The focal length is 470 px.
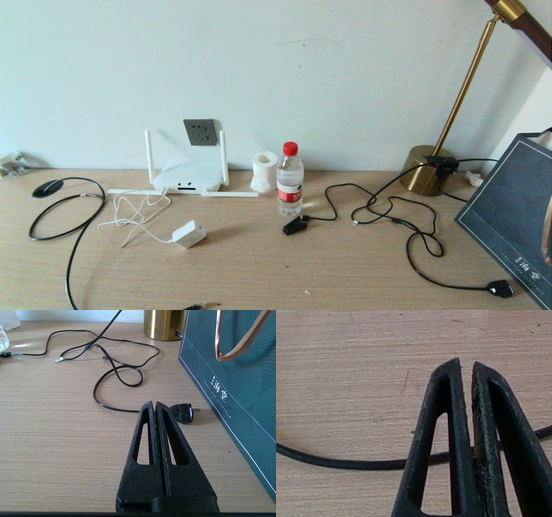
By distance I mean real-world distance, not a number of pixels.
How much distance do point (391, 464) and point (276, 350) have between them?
0.458 ft

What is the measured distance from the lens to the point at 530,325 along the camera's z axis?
0.360 metres

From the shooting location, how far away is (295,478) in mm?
288

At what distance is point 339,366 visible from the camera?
1.123 feet

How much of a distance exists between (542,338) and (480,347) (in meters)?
0.048

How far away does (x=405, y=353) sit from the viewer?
34.7 centimetres

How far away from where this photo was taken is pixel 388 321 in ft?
1.211

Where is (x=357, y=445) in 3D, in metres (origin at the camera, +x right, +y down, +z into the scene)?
(-0.036, 0.021, 0.300)

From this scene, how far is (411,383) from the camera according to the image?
329 mm

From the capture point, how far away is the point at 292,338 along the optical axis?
0.363 m

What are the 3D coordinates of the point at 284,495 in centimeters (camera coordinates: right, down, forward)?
(-7.7, 4.8, 28.1)

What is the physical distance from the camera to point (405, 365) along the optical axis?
33.9cm

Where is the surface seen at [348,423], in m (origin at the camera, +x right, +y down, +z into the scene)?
(-0.043, 0.006, 0.311)

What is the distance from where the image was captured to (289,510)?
0.275m
